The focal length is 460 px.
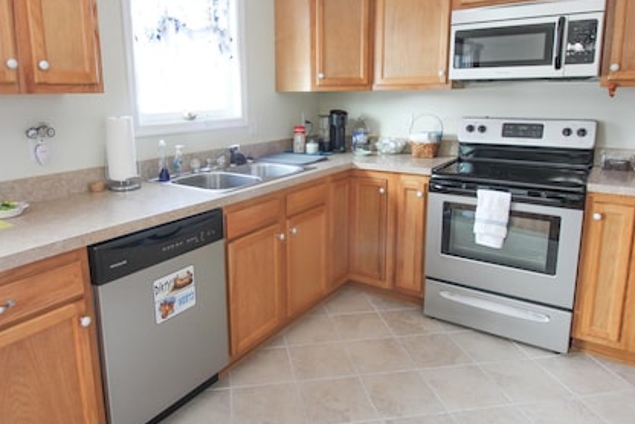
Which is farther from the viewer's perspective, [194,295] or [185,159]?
[185,159]

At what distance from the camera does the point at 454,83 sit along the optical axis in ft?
9.54

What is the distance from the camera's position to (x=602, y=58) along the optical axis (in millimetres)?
2433

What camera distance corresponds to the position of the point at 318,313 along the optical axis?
295cm

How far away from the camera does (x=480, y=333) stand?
2.74m

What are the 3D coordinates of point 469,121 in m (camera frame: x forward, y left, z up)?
(3.09, -1.00, 0.61)

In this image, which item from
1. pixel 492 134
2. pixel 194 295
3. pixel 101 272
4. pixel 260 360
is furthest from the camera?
pixel 492 134

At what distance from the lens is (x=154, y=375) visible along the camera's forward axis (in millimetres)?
1839

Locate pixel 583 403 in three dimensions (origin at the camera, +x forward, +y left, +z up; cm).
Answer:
(216, -117, -84)

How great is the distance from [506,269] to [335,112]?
5.27 ft

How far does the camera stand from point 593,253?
2.38 metres

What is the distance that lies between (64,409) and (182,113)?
1.64m

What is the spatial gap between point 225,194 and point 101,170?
65 cm

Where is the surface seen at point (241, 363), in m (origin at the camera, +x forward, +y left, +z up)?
(2.39, 0.39, -0.77)

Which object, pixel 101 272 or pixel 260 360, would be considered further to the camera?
pixel 260 360

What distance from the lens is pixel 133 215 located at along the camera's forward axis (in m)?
1.70

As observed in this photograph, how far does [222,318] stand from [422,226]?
4.44 feet

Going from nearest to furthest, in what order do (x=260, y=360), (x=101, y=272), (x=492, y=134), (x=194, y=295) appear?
1. (x=101, y=272)
2. (x=194, y=295)
3. (x=260, y=360)
4. (x=492, y=134)

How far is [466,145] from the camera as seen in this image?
124 inches

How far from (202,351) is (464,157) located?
208 centimetres

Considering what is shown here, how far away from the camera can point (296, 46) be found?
3.09 meters

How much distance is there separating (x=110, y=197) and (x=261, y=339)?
1.05 metres

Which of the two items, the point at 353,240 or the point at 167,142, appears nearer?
the point at 167,142
